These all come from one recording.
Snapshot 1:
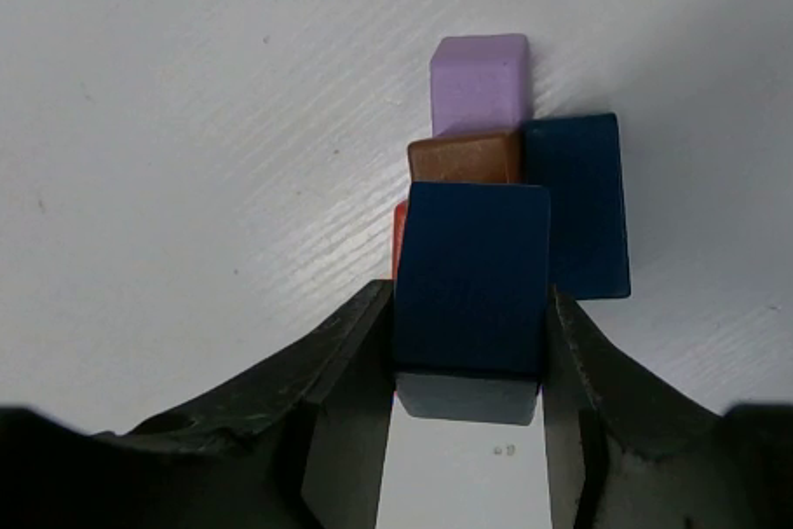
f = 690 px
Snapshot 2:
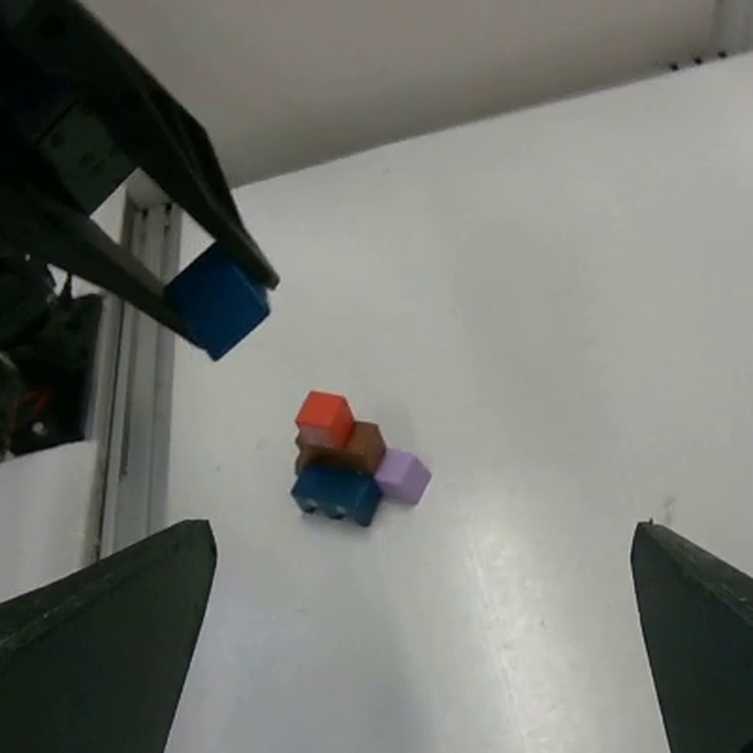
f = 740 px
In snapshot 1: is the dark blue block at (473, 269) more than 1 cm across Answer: yes
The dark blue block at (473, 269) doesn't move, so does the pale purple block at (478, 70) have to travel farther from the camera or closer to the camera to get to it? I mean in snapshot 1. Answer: closer
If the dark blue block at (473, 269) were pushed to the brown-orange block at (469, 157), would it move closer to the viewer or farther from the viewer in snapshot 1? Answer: farther
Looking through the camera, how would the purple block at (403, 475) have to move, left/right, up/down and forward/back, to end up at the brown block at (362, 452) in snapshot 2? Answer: 2.9 cm to the left, 1.7 cm up and 1.9 cm back
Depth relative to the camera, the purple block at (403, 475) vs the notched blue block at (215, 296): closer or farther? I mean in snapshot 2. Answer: farther
